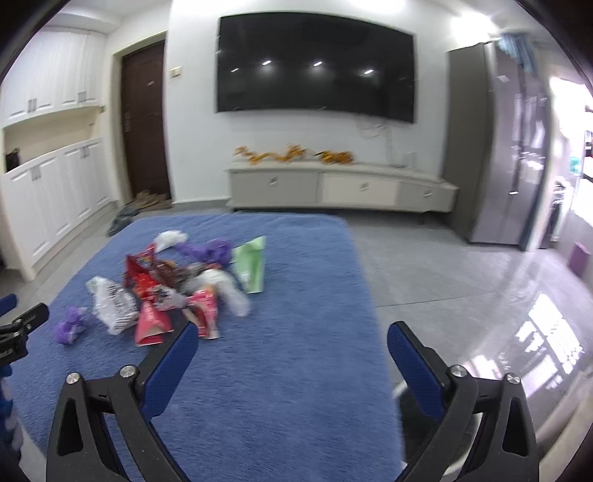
Is the spot at (164, 374) farther from the camera than the spot at (413, 100)? (yes/no)
no
Is the spot at (339, 81) farther from the camera than the spot at (184, 200)? (yes/no)
no
Is the spot at (315, 279) farther from the camera than the spot at (365, 245)? (yes/no)
no
Guess how far the spot at (313, 181) is from the lens. Use m. Number only.
1.49
Judging from the image, how far is the spot at (164, 374) from the spot at (365, 245) in m? Number only.
1.41
